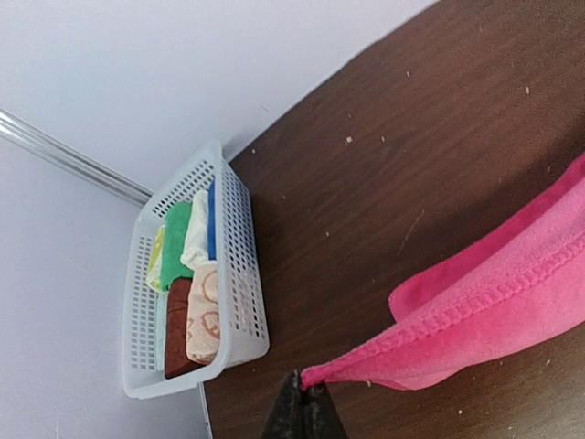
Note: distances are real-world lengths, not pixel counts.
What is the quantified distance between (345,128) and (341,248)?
7.36 inches

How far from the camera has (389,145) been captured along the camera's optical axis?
0.371 meters

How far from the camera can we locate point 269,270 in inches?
16.49

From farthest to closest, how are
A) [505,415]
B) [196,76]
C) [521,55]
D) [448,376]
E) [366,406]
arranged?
[196,76] → [521,55] → [366,406] → [448,376] → [505,415]

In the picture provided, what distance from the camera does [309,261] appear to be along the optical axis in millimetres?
381

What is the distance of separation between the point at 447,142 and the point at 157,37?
0.448 m

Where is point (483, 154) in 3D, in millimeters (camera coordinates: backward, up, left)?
(-286, 81, -199)

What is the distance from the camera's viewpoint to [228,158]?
1.992ft

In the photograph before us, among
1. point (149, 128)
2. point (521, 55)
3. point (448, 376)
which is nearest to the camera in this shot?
point (448, 376)

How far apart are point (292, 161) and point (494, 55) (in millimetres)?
345

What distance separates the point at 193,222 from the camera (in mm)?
461

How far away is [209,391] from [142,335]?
143 millimetres

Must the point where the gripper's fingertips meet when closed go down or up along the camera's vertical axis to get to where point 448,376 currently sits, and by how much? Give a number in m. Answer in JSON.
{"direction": "down", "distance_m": 0.078}

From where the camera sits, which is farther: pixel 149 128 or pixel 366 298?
pixel 149 128

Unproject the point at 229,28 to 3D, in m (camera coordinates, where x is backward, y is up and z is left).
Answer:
(-0.410, 0.317, 0.112)

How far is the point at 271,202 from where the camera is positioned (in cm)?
47.1

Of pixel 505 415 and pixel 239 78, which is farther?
pixel 239 78

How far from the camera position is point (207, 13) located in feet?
1.245

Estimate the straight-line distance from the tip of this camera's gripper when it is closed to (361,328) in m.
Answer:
0.225

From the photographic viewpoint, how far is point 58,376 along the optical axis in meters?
0.295

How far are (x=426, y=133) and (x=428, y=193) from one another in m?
0.084

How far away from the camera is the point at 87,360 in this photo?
1.129 ft

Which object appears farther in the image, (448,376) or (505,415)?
(448,376)

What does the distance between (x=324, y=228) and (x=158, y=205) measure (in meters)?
0.329

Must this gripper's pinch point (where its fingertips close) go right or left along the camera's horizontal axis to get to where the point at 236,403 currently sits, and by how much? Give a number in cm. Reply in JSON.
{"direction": "left", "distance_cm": 8.7}

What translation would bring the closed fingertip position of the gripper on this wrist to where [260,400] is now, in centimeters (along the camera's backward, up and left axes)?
(-24.9, -16.1, 5.1)

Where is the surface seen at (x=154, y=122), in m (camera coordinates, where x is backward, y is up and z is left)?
(-0.499, 0.195, 0.266)
